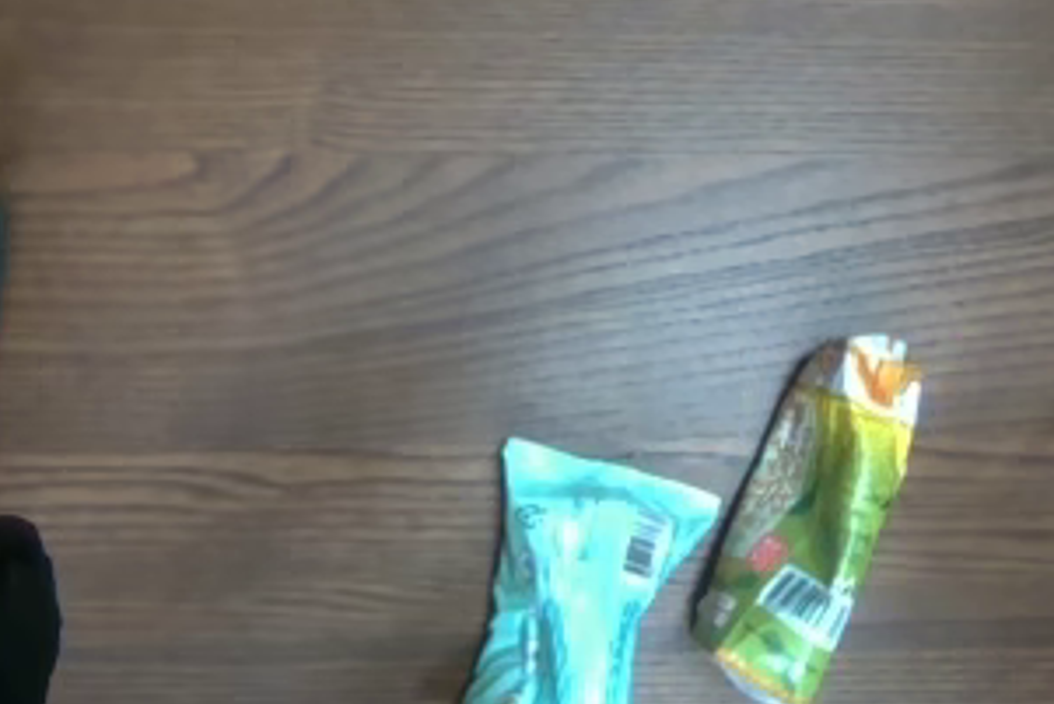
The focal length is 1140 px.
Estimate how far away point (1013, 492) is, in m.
0.478
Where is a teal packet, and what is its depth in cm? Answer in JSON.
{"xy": [607, 523], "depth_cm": 43.2}
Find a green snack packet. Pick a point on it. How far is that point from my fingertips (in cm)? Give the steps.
Where the fingertips would meet: at (625, 585), depth ≈ 9.5 cm
Green snack packet: at (779, 597), depth ≈ 40.6 cm
Forward = object depth - fingertip depth = 40.6 - 9.5 = 31.1 cm
Right of the fingertips ≈ 5.2 cm
Down from the fingertips ≈ 11.4 cm
Straight-line distance = sqrt(forward^2 + right^2 + down^2) = sqrt(31.1^2 + 5.2^2 + 11.4^2) = 33.5 cm
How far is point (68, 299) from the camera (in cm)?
46.0
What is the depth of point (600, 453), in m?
0.466
